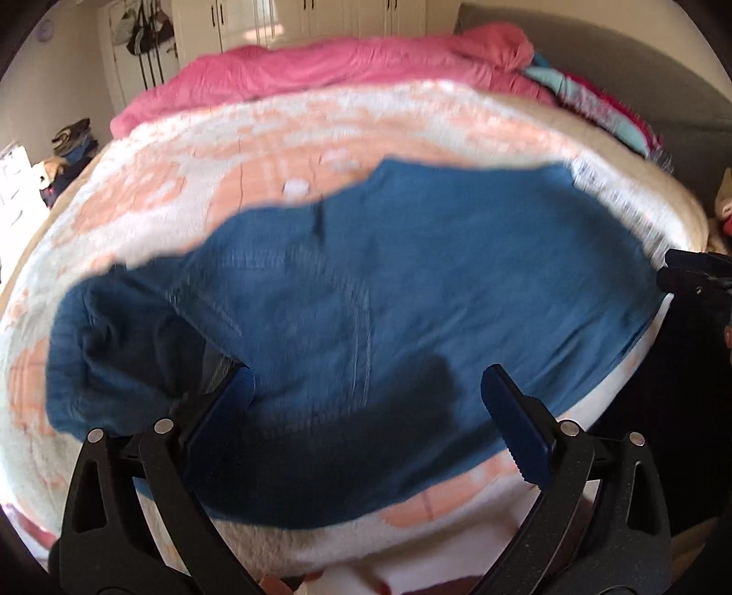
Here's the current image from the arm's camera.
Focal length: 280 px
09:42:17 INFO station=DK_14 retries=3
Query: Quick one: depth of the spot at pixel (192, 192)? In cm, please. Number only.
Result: 24.8
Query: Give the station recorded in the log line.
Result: DK_14
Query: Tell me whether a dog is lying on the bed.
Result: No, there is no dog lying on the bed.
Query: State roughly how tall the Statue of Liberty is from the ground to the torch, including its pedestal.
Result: The Statue of Liberty is about 93 metres tall including its pedestal.
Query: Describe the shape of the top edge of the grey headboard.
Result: The top edge of the headboard looks curved.
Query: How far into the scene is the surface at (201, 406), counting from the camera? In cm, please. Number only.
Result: 7.1
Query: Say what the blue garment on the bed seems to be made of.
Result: It seems to be made of denim or a similar woven fabric.
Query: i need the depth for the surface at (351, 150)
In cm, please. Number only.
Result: 29.7
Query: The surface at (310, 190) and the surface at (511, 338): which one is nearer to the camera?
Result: surface at (511, 338)
